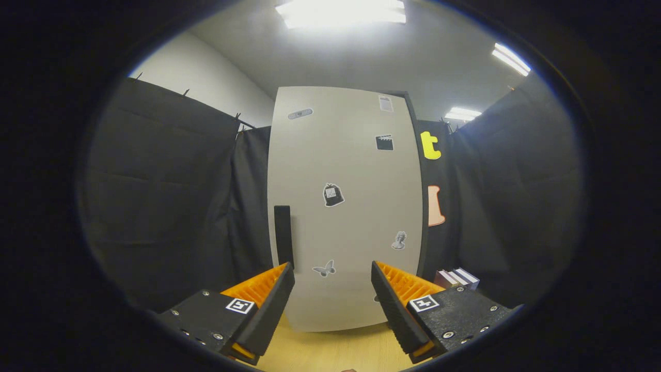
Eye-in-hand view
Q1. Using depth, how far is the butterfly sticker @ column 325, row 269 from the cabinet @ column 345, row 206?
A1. approximately 5.8 in

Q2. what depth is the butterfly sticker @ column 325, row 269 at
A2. approximately 11.8 in

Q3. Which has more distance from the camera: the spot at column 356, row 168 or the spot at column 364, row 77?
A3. the spot at column 364, row 77

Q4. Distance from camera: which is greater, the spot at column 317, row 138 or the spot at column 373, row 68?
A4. the spot at column 373, row 68

